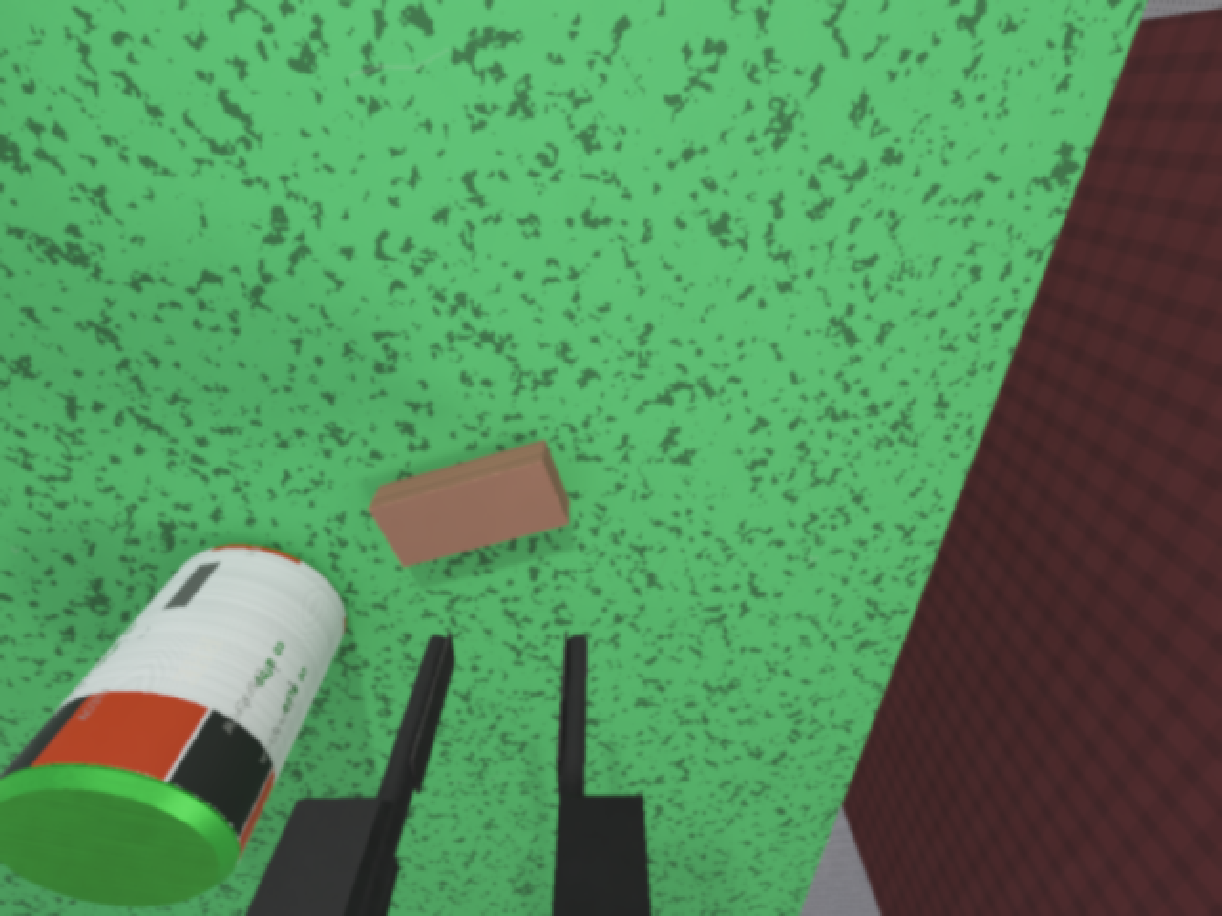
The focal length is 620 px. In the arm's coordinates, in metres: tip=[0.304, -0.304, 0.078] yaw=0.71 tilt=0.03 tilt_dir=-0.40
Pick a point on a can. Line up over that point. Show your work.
Can: at (174, 733)
Going straight down, the gripper lands at: (535, 470)
Offset right in the picture ≈ -0.108 m
Offset up in the picture ≈ -0.050 m
Picture right, in the arm's axes = (cos(yaw), sin(yaw)) = (cos(0.71), sin(0.71)) = (0.758, 0.652)
Picture up, in the arm's axes = (-sin(yaw), cos(yaw)) = (-0.652, 0.758)
Move = offset right · picture right + offset up · picture up = -0.108 · (0.758, 0.652) + (-0.050) · (-0.652, 0.758) = (-0.049, -0.108) m
Goal = tip + move = (0.304, -0.304) + (-0.049, -0.108) = (0.255, -0.412) m
Distance to move = √((-0.049)² + (-0.108)²) = 0.119 m
Already lined up (within 0.02 m)? 0.119 ≥ 0.02, so no
